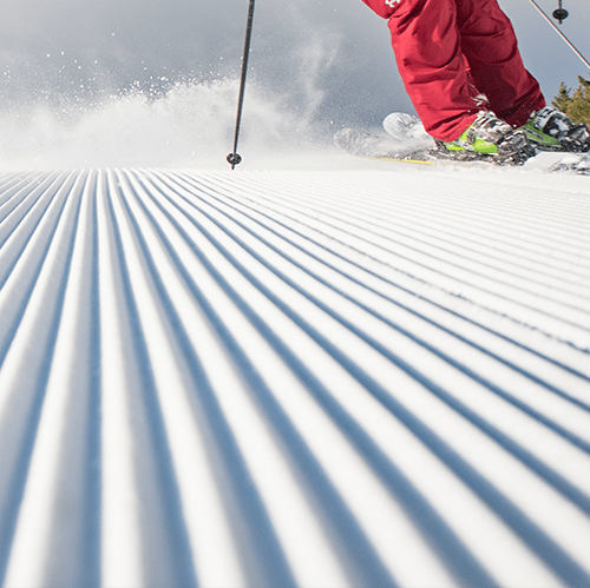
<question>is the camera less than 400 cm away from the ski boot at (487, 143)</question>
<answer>yes</answer>
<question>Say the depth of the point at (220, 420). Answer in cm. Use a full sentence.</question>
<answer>From the lens, the point at (220, 420) is about 62.2 cm away.</answer>
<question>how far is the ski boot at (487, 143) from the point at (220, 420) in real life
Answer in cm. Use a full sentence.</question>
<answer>In the real scene, the point at (220, 420) and the ski boot at (487, 143) are separated by 144.9 cm, point to point.</answer>
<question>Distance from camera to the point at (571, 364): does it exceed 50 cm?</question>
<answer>yes</answer>
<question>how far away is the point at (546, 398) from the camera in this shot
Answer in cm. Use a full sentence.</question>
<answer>The estimated depth of the point at (546, 398) from the camera is 63.9 cm.</answer>
